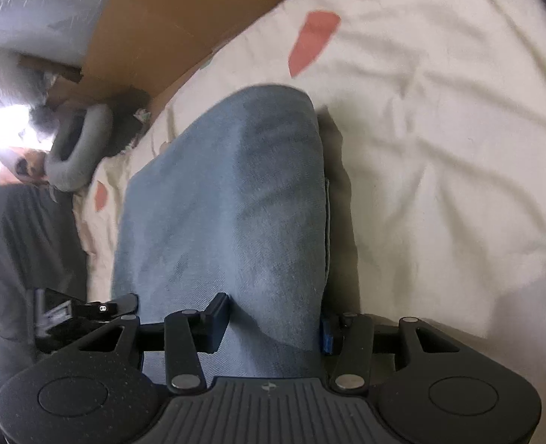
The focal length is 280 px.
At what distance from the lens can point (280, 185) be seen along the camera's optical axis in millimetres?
127

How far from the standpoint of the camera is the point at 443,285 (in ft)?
0.334

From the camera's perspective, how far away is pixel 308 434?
4.1 centimetres

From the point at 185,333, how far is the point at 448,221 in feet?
0.375

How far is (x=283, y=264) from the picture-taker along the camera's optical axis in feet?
0.369

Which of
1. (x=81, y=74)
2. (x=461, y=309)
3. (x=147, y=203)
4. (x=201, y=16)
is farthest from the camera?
(x=81, y=74)

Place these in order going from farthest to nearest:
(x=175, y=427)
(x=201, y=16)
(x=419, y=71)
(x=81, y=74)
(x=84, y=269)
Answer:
(x=84, y=269) > (x=81, y=74) > (x=201, y=16) > (x=419, y=71) > (x=175, y=427)

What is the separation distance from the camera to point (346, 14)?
167mm

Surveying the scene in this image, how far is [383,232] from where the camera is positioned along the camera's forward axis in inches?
5.05

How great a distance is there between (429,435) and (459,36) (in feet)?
0.591

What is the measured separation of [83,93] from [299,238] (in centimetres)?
73.4

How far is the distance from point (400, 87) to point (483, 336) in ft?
0.437

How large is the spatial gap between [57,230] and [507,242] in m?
0.890

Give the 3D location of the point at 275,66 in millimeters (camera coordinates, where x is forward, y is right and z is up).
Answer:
(223, 2, 141)

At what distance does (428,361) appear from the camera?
0.060 meters

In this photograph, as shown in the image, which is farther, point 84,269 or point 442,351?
point 84,269

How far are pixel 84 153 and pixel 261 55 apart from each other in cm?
53.4

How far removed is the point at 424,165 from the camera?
4.64 inches

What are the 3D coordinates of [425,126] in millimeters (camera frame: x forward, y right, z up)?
(119, 76, 49)

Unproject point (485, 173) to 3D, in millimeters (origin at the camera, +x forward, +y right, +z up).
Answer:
(94, 93, 23)

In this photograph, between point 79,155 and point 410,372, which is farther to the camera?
point 79,155

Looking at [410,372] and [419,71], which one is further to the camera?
[419,71]

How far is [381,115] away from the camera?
139 mm
